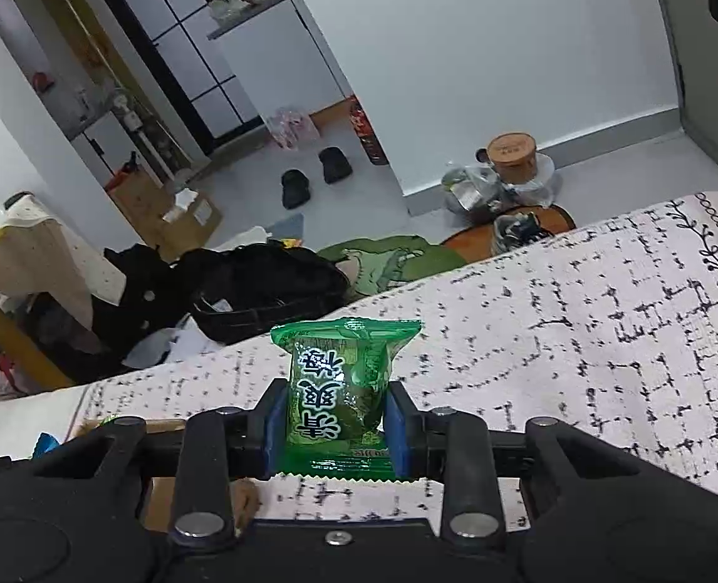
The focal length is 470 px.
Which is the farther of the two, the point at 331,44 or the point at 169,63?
the point at 169,63

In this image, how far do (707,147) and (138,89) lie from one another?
3189 mm

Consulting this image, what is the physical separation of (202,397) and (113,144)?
103.95 inches

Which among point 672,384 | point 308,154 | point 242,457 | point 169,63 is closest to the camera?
point 242,457

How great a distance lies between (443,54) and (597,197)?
1.813 feet

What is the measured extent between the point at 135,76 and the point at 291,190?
1.891 meters

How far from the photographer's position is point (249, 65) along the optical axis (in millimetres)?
2256

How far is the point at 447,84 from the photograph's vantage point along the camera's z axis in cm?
115.3

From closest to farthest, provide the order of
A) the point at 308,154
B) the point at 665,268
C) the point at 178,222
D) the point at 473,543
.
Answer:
the point at 473,543 < the point at 665,268 < the point at 178,222 < the point at 308,154

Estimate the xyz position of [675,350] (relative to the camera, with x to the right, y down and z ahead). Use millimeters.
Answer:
(204, 39, 250)

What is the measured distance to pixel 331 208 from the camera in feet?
5.540

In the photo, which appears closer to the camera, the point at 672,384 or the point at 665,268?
the point at 672,384

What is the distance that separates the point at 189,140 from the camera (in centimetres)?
302.0

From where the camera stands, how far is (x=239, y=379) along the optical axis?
0.457m

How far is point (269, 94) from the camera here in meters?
2.363

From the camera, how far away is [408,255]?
127.3 cm

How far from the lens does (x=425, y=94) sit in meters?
1.179

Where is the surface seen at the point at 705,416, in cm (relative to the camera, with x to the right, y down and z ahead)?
(20.6, 7.5, 21.4)

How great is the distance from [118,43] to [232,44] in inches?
43.86

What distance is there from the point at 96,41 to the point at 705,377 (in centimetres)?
349.5

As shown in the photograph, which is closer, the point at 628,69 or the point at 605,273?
the point at 605,273

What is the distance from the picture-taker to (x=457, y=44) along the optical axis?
3.529 feet

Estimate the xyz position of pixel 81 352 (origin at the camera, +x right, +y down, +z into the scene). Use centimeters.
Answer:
(-98.1, 22.3, 144.4)
